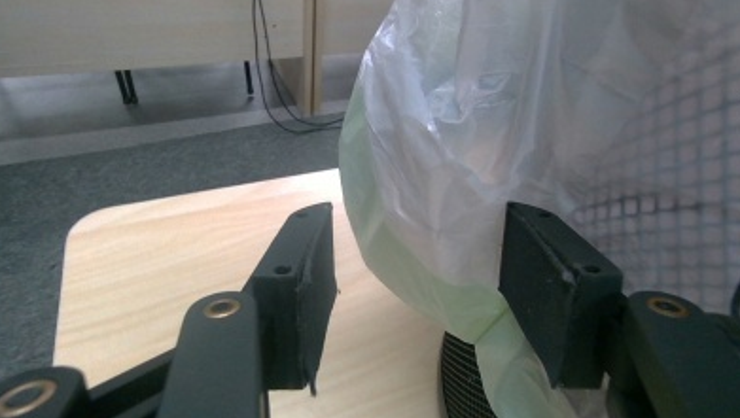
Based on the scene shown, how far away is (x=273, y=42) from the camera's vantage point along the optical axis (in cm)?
136.9

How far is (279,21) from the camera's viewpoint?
1.333m

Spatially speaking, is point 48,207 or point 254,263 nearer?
point 254,263

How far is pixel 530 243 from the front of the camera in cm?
8.3

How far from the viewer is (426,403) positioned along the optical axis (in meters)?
0.221

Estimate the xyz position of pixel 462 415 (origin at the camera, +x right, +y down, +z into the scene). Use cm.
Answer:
(4.7, 10.4, 20.4)

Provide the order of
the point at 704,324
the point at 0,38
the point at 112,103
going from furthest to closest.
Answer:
the point at 112,103 → the point at 0,38 → the point at 704,324

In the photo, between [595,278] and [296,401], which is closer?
[595,278]

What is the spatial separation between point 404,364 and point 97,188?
1.286m

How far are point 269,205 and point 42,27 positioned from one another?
1.209 m

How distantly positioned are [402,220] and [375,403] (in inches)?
6.20

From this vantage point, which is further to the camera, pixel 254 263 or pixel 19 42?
pixel 19 42

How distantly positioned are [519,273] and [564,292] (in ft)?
0.056

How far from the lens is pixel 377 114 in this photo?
101mm

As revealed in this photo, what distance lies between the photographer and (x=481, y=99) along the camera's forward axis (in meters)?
0.099

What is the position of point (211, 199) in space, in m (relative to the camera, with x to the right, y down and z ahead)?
(-0.120, -0.007, 0.312)

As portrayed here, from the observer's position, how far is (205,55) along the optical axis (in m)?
1.306

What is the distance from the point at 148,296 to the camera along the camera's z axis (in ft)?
0.816

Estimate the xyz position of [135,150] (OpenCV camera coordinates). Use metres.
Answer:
(-0.766, -0.192, 1.355)

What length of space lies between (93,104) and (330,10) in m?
0.931

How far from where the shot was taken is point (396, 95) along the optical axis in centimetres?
9.9

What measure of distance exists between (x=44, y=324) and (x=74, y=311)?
34.69 inches

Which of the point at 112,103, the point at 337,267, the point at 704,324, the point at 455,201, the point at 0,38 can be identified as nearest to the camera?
the point at 704,324
